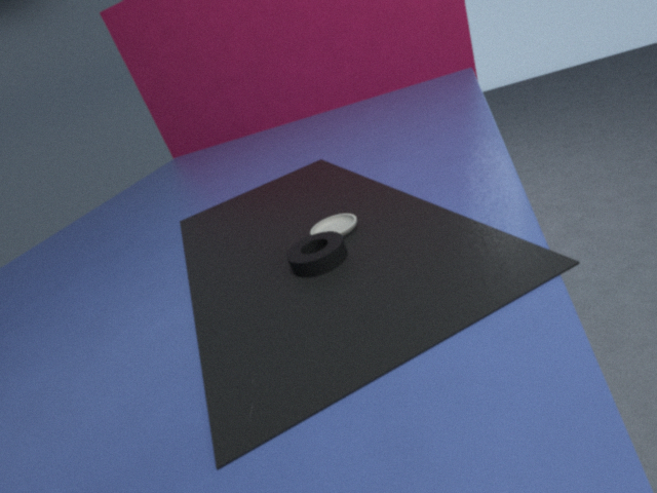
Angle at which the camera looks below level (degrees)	25
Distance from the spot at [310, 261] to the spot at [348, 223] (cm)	11
